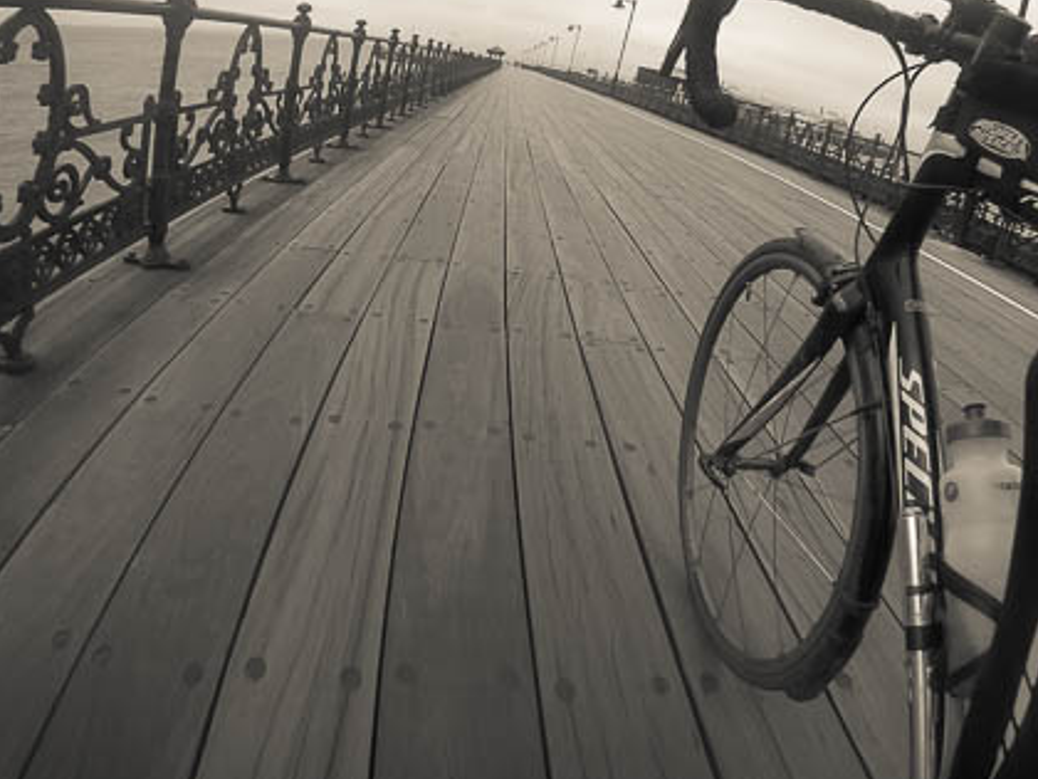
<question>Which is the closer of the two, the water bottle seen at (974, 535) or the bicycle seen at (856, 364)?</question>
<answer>water bottle</answer>
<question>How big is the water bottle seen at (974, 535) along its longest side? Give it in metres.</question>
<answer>0.198</answer>
